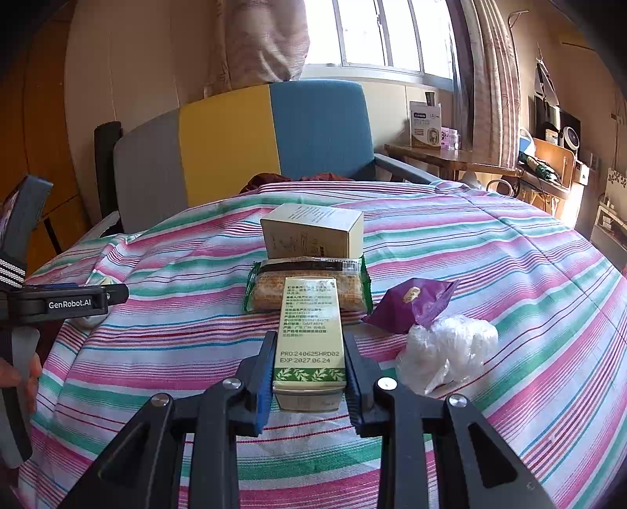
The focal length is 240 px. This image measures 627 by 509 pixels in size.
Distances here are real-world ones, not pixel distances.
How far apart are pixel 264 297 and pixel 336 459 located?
0.430ft

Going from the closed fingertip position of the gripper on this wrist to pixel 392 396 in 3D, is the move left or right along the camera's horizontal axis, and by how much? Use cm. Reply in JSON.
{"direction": "right", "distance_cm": 2.7}

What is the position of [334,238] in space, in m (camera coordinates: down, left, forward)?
(-0.031, -0.024, 0.212)

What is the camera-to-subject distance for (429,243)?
0.268 meters

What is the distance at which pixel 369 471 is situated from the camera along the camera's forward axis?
0.088 metres

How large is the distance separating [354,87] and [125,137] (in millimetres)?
1010

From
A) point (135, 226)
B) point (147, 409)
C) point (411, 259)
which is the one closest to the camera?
point (147, 409)

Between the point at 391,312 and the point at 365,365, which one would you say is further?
the point at 391,312

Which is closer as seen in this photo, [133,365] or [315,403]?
[315,403]

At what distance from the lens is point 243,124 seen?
0.750 metres

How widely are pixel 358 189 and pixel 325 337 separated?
1.262 feet

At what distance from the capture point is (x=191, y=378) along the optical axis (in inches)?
5.69

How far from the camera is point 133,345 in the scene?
0.168m

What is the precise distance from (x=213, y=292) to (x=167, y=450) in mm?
191

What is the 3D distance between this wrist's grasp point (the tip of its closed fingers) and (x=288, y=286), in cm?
3.2

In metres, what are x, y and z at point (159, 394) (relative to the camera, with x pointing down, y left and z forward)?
(0.042, 0.052, 0.064)

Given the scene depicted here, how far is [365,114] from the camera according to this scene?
787 mm

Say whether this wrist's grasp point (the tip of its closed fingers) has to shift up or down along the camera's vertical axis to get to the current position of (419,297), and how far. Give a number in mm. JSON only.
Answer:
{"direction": "up", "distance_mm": 21}

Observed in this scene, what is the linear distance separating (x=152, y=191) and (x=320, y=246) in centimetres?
92.3

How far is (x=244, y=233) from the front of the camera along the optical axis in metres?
0.325

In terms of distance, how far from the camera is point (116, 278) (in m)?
0.275

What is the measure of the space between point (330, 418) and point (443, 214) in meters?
0.348

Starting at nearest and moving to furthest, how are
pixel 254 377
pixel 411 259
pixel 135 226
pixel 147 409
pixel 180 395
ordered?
pixel 147 409 < pixel 254 377 < pixel 180 395 < pixel 411 259 < pixel 135 226

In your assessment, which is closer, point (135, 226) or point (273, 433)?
point (273, 433)

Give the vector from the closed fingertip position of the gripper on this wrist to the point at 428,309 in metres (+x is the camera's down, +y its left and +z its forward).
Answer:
(-0.014, -0.074, 0.007)

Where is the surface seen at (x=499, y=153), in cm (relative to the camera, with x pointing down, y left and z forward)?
(-69.0, -110.1, 92.9)

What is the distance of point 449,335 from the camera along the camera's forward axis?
115mm
